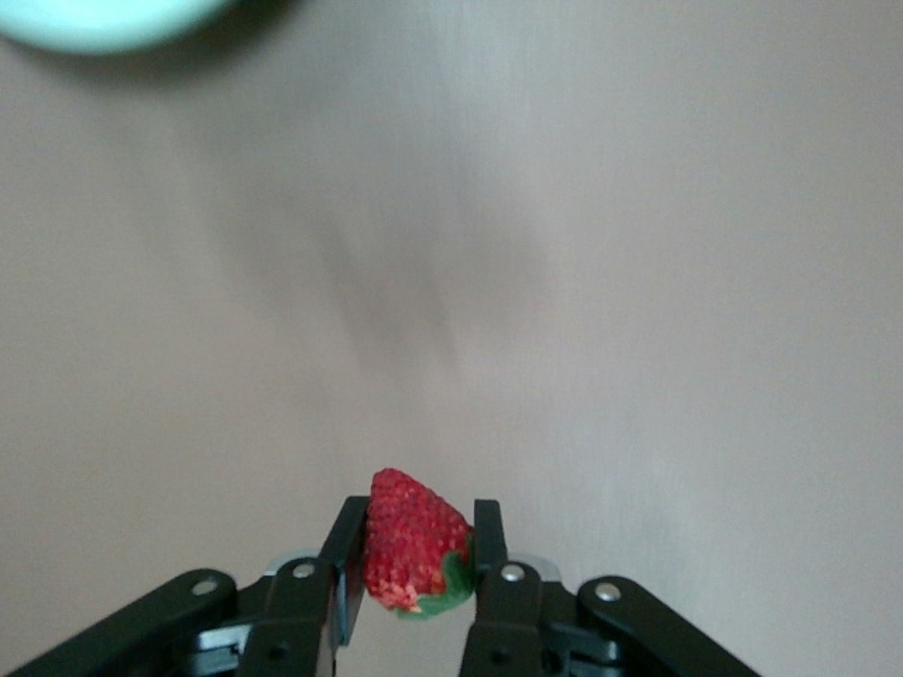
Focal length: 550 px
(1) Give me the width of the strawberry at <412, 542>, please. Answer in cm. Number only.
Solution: 2.6
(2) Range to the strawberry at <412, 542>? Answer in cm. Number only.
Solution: 13.2
